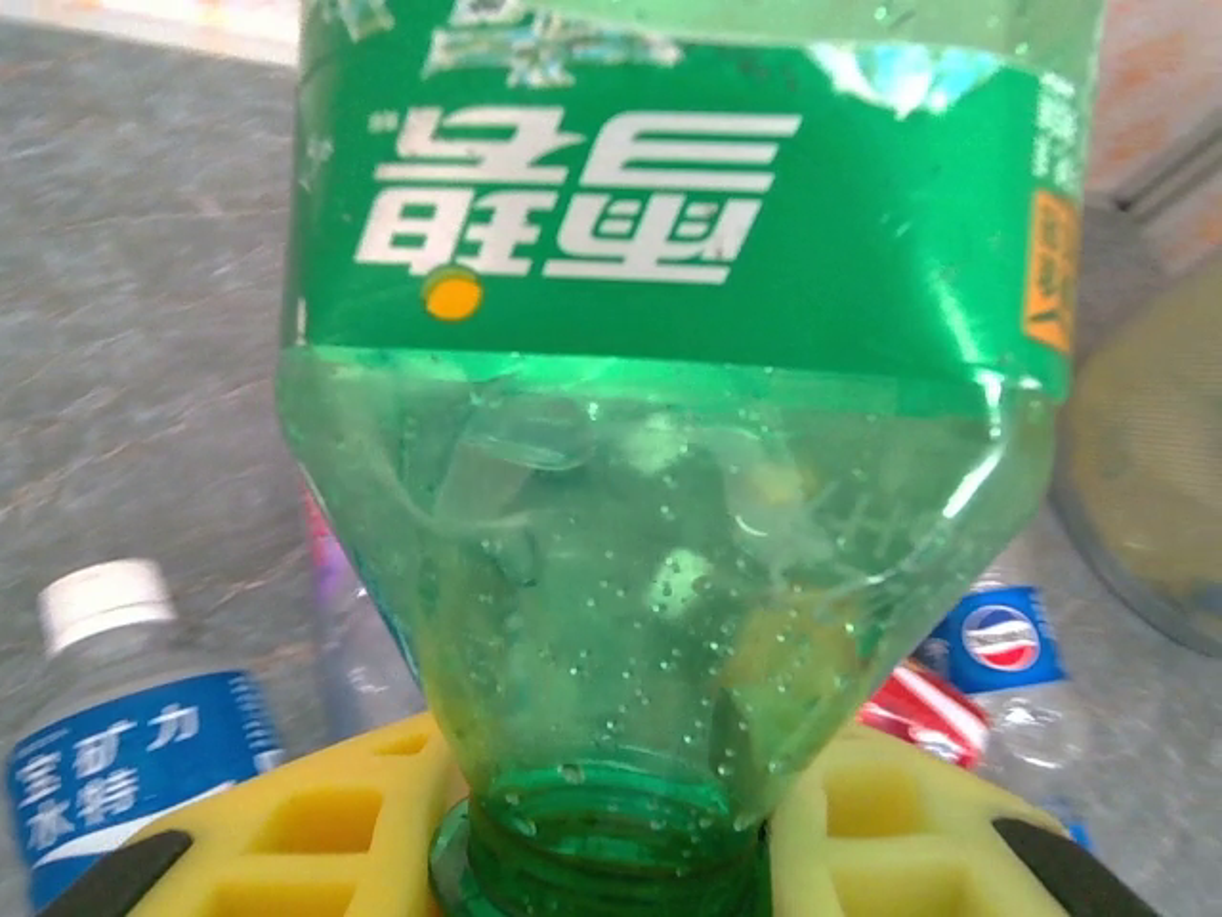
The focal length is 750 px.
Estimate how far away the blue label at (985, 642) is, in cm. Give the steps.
Real span: about 4.0 cm
Endpoints: (977, 594), (994, 689)
Apparent span = sqrt((994 - 977)^2 + (689 - 594)^2) = 97 px
Distance from the camera = focal length * real span / apparent span = 750 * 4.0 / 97 = 30.9 cm
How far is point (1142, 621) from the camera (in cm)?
43.1
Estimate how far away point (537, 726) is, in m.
0.05
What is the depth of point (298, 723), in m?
0.26
